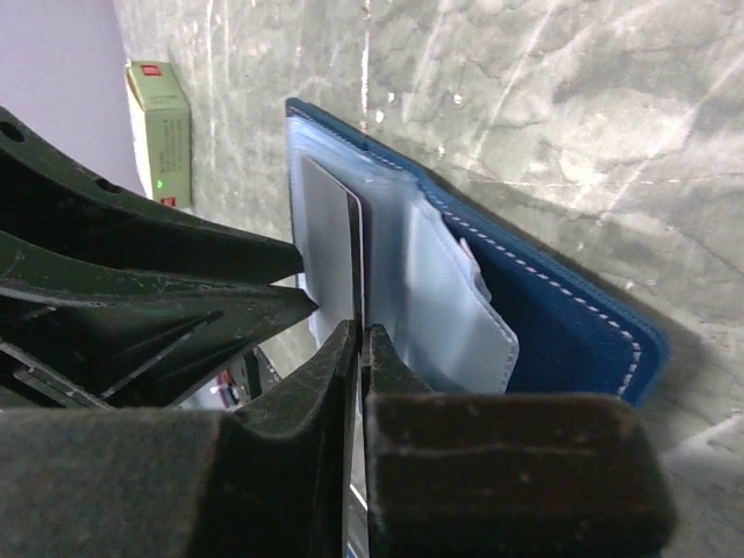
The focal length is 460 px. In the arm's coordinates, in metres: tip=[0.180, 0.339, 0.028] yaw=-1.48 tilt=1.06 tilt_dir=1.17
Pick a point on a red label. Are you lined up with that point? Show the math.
Red label: pixel (148, 69)
Going straight down, the gripper lands at: (386, 322)
Offset right in the image ≈ -0.301 m
Offset up in the image ≈ 0.070 m
Image right, in the arm's axes = (cos(yaw), sin(yaw)) = (cos(-1.48), sin(-1.48)) = (0.091, -0.996)
Image up, in the arm's axes = (-sin(yaw), cos(yaw)) = (0.996, 0.091)
Move = offset right × image right + offset up × image up = -0.301 × (0.091, -0.996) + 0.070 × (0.996, 0.091) = (0.042, 0.306) m
Target = tip + move = (0.180, 0.339) + (0.042, 0.306) = (0.222, 0.645) m
Length of the move = √(0.042² + 0.306²) = 0.309 m
Lined up (within 0.02 m)? 0.309 ≥ 0.02, so no
